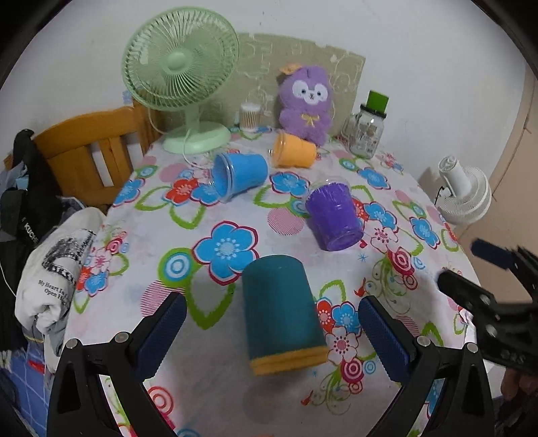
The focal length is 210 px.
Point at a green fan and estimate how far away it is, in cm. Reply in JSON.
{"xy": [180, 67], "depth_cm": 23.3}
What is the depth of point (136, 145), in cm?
51.0
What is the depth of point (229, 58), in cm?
26.3
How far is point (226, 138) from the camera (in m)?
0.459
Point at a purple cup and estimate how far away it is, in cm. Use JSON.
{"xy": [333, 216], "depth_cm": 24.9}
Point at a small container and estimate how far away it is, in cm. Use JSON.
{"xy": [249, 116], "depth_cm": 47.7}
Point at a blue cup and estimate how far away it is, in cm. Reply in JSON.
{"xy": [238, 174], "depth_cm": 28.5}
